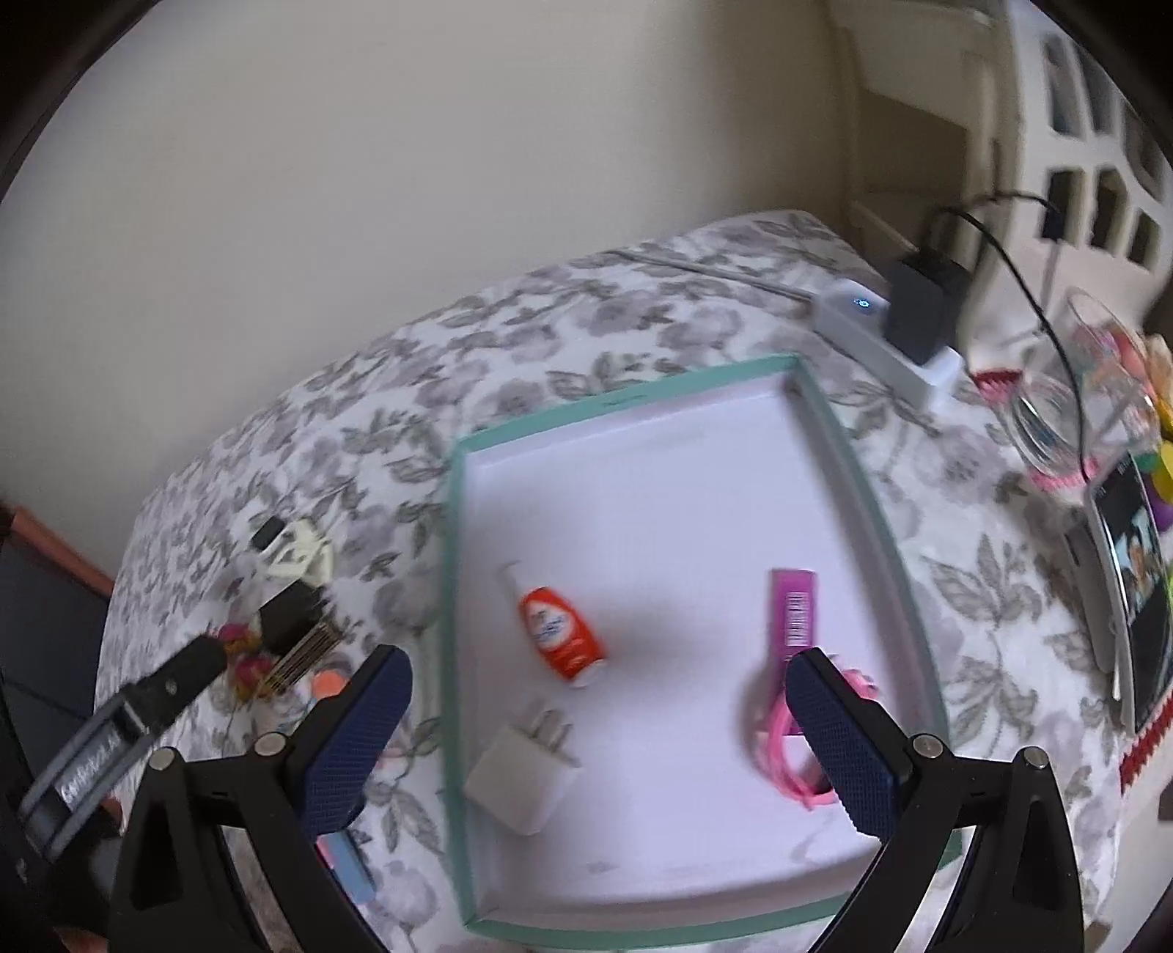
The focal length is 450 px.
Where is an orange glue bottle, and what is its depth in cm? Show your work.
Position in the image: (561, 638)
Edges: (530, 636), (572, 605)
Size in the image = sqrt((572 - 530)^2 + (636 - 605)^2) = 52 px
Actual size ≈ 2.6 cm
Depth = focal length * actual size / size in the image = 450 * 2.6 / 52 = 22.5 cm
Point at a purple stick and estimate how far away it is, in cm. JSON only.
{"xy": [796, 620], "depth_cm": 19.2}
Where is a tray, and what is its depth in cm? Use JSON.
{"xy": [449, 558], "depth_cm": 24.9}
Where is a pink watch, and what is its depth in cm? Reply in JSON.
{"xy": [792, 748], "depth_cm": 17.3}
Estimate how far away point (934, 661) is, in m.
0.147
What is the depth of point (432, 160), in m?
0.326
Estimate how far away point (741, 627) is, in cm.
20.9
